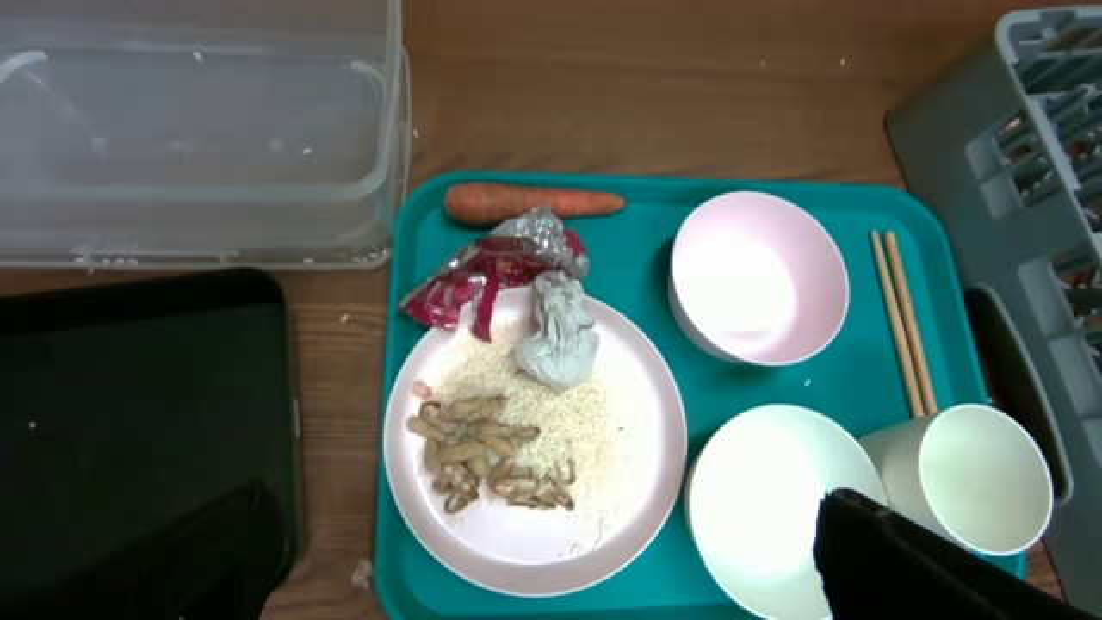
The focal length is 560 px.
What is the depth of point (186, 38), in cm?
40.9
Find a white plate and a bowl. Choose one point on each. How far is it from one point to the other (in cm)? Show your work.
White plate: at (526, 551), depth ~ 33.5 cm
Bowl: at (760, 278), depth ~ 40.3 cm
Offset in the image plane ~ 23.6 cm
Depth offset = 40.3 - 33.5 = 6.8 cm
Distance = sqrt(offset in the image plane**2 + depth offset**2) = sqrt(23.6**2 + 6.8**2) = 24.6 cm
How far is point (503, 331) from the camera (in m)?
0.371
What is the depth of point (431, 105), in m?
0.425
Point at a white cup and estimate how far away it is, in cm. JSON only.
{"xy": [958, 462], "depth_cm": 33.3}
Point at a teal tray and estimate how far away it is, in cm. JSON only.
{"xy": [663, 588], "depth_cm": 34.3}
